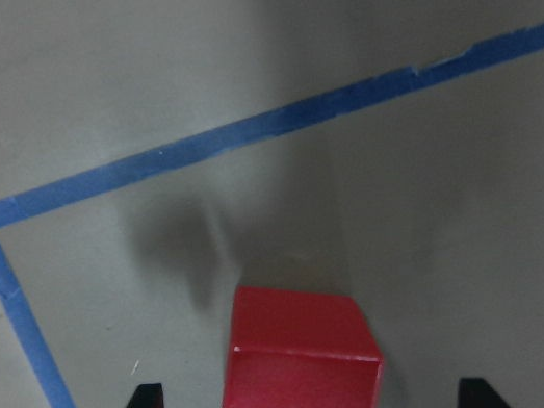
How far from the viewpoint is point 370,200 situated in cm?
19.0

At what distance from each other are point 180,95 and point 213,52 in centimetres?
2.0

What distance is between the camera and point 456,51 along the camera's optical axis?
0.180 meters

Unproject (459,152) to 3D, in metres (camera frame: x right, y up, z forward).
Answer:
(0.072, 0.020, 0.187)

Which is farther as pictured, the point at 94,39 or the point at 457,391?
the point at 457,391

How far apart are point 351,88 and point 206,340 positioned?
4.57 inches

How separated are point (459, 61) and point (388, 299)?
9.6cm

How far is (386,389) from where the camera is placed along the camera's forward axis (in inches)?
8.15

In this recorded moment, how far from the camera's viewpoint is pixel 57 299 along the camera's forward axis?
192 millimetres

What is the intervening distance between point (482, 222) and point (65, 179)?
6.44 inches

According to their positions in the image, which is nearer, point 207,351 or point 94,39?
point 94,39

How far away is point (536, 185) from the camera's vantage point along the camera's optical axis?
0.629 ft

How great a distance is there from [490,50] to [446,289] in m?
0.094

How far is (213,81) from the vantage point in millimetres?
178

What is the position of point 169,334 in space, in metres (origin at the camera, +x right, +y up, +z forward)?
(-0.042, -0.054, 0.197)

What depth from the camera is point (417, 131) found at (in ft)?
0.607

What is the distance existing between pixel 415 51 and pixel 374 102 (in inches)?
0.91

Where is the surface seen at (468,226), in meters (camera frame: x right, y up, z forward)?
(0.079, -0.009, 0.194)

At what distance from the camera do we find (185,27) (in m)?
0.174

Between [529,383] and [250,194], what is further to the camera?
[529,383]

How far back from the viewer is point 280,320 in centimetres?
16.8
